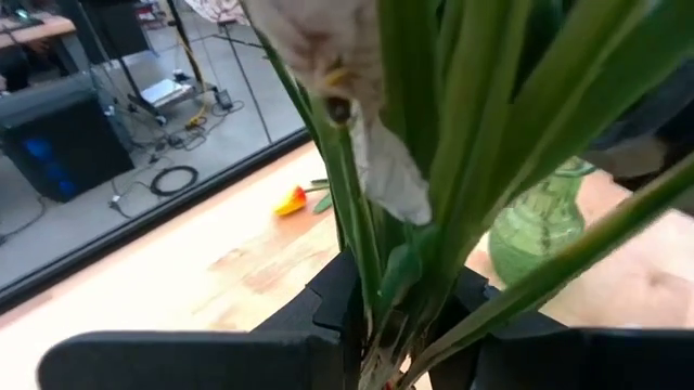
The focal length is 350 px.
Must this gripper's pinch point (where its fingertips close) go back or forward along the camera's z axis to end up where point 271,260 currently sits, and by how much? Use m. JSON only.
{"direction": "forward", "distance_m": 0.278}

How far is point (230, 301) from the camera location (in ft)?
1.147

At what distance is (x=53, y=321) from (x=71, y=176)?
2.295 metres

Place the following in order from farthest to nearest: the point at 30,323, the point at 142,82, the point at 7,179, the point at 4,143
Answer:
the point at 142,82, the point at 7,179, the point at 4,143, the point at 30,323

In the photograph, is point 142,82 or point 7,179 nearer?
point 7,179

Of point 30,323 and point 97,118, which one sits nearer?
point 30,323

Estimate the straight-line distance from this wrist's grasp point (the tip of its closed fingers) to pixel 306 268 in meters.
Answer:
0.276

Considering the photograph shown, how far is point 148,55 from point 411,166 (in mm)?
4161

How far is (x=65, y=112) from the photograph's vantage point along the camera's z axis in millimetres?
2018

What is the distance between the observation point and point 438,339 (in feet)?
0.241

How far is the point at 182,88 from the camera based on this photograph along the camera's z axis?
119.91 inches

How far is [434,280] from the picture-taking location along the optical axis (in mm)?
70

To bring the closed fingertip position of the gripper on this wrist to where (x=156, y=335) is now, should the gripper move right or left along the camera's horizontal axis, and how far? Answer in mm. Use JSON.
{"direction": "left", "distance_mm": 30}

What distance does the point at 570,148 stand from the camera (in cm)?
5.7

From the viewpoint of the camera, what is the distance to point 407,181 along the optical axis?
63mm

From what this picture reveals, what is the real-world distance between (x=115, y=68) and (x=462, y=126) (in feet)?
12.091

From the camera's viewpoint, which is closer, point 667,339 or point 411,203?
point 667,339

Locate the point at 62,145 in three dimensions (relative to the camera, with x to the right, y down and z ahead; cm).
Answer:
(-170.3, -31.4, 205.7)

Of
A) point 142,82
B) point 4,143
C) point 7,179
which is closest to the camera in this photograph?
point 4,143

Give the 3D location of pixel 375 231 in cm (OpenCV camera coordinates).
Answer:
(0.5, 0.7, 7.3)

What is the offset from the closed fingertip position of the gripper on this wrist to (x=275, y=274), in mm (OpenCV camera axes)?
(-88, 61, 262)

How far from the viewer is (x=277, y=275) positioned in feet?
1.213

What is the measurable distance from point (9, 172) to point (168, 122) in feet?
3.662

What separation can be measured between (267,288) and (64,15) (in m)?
2.885

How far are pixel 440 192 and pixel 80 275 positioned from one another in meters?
0.477

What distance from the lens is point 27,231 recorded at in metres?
1.949

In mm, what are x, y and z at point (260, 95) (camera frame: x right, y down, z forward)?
(-797, -922, 3142)
